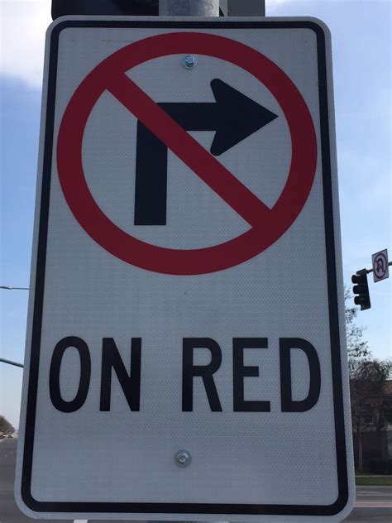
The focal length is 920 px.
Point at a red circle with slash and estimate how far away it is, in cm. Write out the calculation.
Position in the image: (188, 154)
Edges: (64, 112), (308, 196)
Apparent span = √((308 - 64)² + (196 - 112)²) = 258 px
True span ≈ 40.2 cm
Distance from the camera = focal length × true span / apparent span = 920 × 40.2 / 258 = 143.3 cm
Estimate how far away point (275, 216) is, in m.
1.410
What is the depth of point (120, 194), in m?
1.424
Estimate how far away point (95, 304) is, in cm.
136.8
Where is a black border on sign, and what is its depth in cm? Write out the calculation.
Position in the image: (331, 301)
Edges: (182, 512), (194, 24)
Apparent span = √((194 - 182)² + (512 - 24)²) = 488 px
True span ≈ 70.4 cm
Distance from the camera = focal length × true span / apparent span = 920 × 70.4 / 488 = 132.7 cm
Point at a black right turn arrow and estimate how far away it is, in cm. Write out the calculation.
Position in the image: (191, 118)
Edges: (135, 194), (244, 95)
Apparent span = √((244 - 135)² + (194 - 95)²) = 147 px
True span ≈ 23.2 cm
Distance from the camera = focal length × true span / apparent span = 920 × 23.2 / 147 = 145.2 cm
